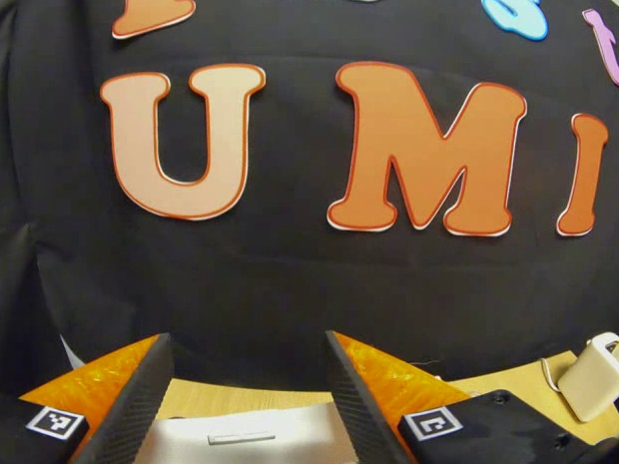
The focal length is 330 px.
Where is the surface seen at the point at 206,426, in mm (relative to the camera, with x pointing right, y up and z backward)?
(-41, -104, -116)

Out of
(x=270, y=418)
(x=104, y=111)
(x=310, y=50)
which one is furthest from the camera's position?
(x=104, y=111)

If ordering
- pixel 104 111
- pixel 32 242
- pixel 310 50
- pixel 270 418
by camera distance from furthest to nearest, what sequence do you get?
pixel 32 242, pixel 104 111, pixel 310 50, pixel 270 418

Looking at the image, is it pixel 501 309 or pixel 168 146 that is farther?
pixel 501 309

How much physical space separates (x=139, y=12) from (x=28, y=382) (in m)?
1.026

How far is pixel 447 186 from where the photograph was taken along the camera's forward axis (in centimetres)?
50.5

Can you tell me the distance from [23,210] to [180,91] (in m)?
0.501

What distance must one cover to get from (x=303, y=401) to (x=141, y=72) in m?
0.780

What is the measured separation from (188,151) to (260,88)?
174 mm

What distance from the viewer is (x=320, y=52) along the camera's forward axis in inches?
17.15

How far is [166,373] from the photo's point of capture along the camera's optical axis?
129mm

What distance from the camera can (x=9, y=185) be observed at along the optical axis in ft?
1.534

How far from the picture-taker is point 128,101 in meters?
0.463

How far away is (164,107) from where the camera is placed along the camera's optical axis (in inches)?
18.52

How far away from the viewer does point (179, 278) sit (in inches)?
23.18

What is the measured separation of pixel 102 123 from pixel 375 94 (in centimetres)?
51.2

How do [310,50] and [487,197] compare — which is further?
[487,197]

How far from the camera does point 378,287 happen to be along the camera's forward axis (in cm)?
57.7

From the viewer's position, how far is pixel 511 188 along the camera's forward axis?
50.8 cm

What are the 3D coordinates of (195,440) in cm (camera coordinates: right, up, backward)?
(-4.3, -10.8, -10.7)

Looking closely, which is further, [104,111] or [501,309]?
[501,309]

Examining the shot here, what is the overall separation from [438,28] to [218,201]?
0.531 meters

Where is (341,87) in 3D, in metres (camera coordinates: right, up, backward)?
(0.060, 0.251, -0.450)
